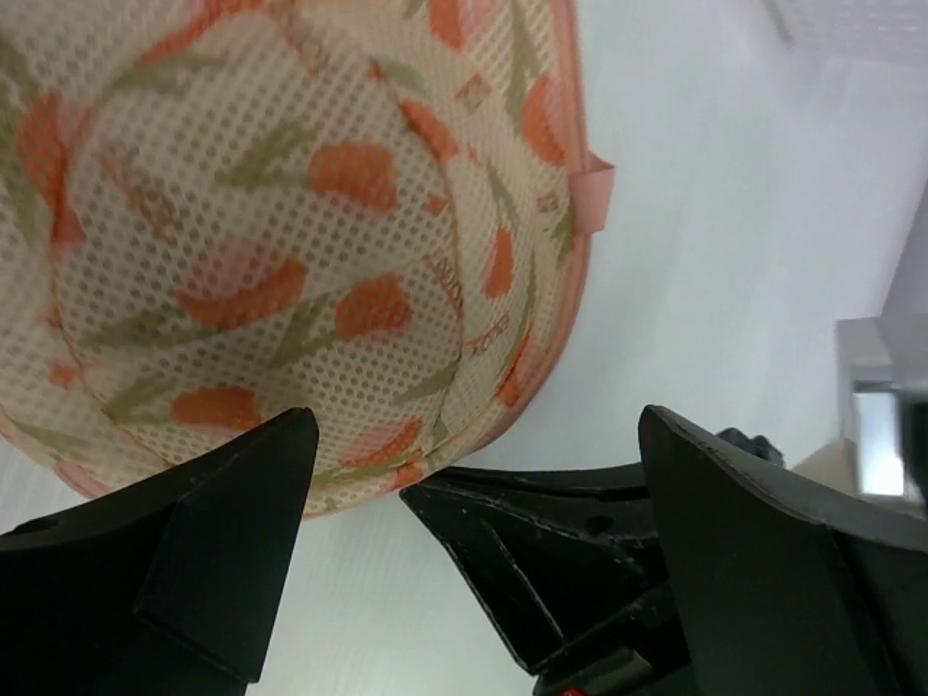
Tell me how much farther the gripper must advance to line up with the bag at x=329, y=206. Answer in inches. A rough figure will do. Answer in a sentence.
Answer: Only counting the approach direction, the bag at x=329, y=206 is forward of the fingertip plane by 1 inch.
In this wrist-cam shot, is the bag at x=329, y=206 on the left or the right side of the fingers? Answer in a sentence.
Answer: The lateral correction needed for the bag at x=329, y=206 is to the left.
